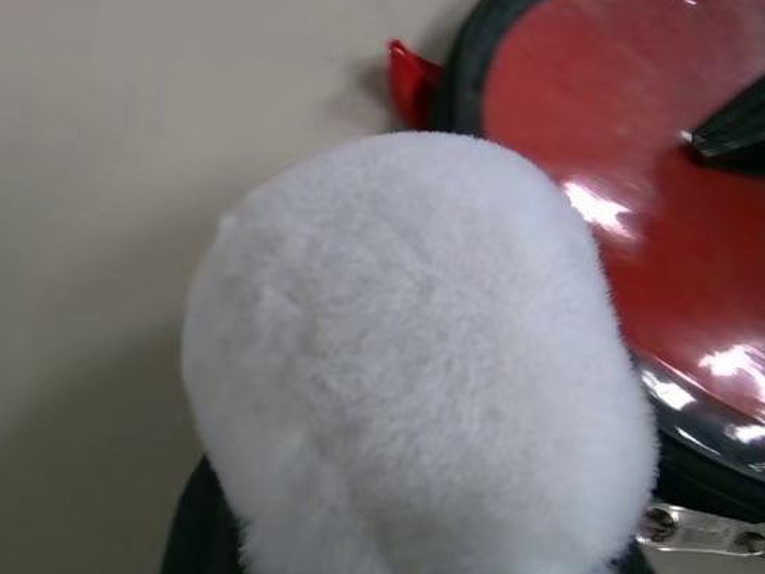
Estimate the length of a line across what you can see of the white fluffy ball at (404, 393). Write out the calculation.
True size ≈ 5.5 cm
Edge pixels: (188, 393), (642, 393)
Size in pixels = 642 - 188 = 454 px
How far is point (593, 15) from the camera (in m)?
0.152
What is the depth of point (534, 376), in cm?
6.1
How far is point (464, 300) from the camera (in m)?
0.062
